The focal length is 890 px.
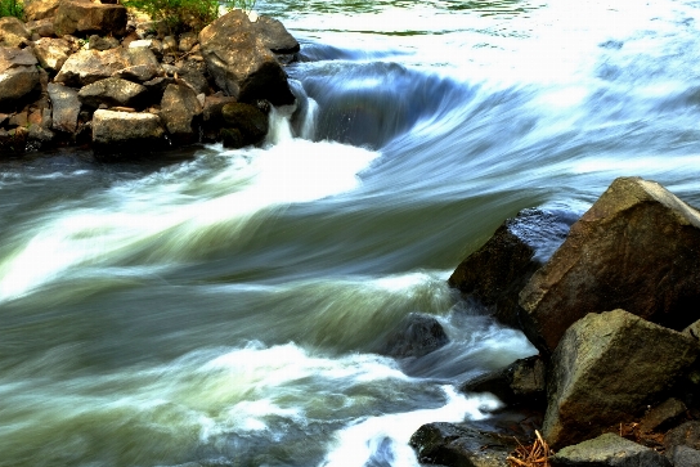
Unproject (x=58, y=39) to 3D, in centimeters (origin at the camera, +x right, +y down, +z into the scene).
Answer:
(-360, -240, 1091)

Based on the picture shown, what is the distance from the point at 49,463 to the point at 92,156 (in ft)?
18.7

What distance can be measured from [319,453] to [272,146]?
19.9 feet

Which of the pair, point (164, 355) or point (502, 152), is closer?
point (164, 355)

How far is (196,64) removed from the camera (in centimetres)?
1036

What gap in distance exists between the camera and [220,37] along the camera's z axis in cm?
1002

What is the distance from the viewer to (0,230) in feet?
26.3

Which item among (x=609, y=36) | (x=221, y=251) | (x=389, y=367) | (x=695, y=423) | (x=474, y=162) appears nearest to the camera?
(x=695, y=423)

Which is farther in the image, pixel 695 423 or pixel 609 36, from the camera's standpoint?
pixel 609 36

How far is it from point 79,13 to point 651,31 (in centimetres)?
764

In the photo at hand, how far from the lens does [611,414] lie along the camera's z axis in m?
3.86

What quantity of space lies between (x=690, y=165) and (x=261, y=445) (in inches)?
196

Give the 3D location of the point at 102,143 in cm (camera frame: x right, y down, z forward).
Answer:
(-265, -96, 946)

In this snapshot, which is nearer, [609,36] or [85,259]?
[85,259]

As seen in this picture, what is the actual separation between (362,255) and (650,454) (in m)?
3.57

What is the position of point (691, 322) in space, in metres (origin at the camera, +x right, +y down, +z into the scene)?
(1.70, 0.44, 4.44)

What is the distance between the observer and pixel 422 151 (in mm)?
9591

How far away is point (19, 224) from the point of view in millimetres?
8126

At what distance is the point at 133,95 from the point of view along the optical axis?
963 centimetres

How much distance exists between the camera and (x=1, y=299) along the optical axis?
21.8 ft

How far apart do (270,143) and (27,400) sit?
534 centimetres

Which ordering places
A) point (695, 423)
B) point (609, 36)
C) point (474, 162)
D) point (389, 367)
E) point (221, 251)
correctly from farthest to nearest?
point (609, 36) > point (474, 162) > point (221, 251) > point (389, 367) > point (695, 423)

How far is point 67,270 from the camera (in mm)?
7072
